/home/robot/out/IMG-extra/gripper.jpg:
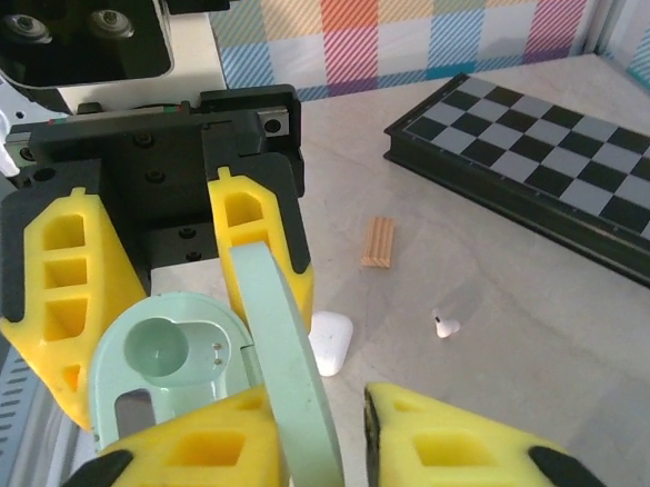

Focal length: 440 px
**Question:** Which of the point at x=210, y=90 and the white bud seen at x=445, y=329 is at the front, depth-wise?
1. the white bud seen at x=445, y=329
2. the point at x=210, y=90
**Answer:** 2. the point at x=210, y=90

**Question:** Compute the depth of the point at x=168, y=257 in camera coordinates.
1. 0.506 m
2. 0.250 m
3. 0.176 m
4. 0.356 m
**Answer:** 3. 0.176 m

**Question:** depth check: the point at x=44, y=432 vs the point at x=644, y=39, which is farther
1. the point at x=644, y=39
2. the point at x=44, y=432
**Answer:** 1. the point at x=644, y=39

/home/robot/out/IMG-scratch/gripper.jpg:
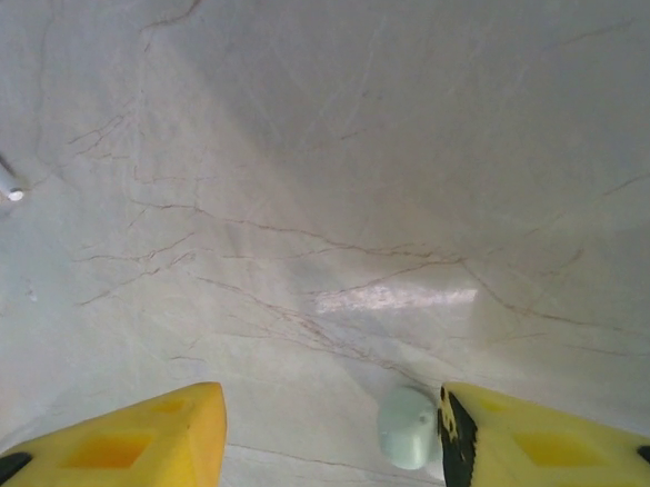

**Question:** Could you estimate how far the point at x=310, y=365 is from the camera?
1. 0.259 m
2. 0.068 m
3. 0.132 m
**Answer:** 3. 0.132 m

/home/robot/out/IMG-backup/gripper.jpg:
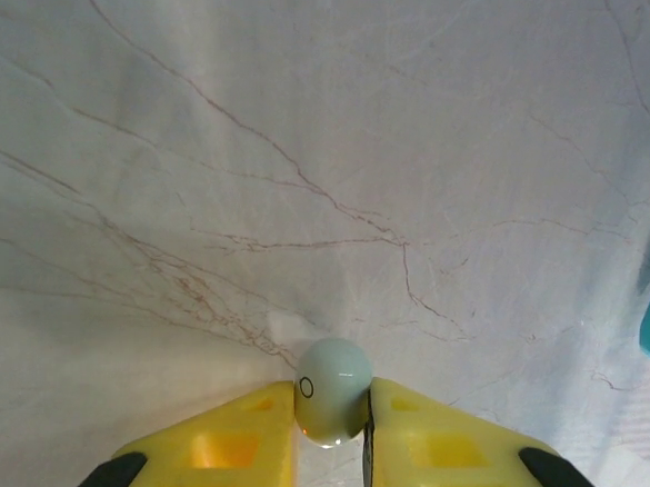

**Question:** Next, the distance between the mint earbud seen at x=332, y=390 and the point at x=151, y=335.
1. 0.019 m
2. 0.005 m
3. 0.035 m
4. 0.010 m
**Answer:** 3. 0.035 m

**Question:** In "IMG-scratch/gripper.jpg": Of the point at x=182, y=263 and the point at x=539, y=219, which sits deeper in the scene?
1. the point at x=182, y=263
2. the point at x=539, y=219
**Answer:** 1. the point at x=182, y=263

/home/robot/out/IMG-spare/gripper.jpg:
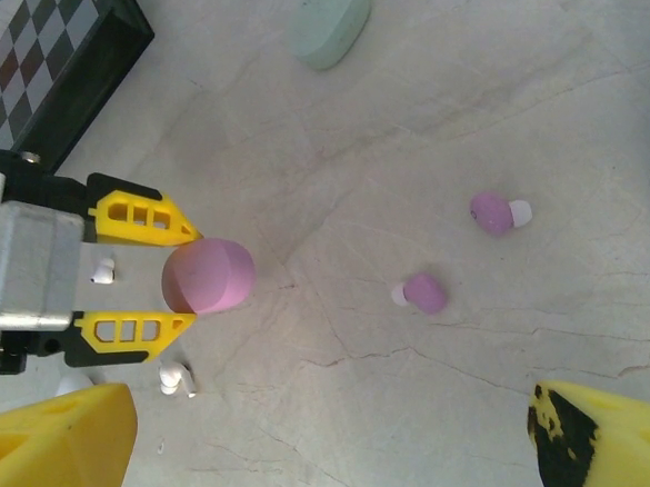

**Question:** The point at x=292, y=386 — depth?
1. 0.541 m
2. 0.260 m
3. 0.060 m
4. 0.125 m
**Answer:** 2. 0.260 m

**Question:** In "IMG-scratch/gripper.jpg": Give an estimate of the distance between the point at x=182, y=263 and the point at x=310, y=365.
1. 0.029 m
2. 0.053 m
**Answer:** 2. 0.053 m

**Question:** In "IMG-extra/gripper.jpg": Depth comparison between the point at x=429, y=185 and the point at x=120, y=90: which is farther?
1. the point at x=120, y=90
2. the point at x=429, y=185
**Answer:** 2. the point at x=429, y=185

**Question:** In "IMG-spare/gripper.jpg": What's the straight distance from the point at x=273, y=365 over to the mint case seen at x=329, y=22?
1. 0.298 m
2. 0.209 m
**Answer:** 2. 0.209 m

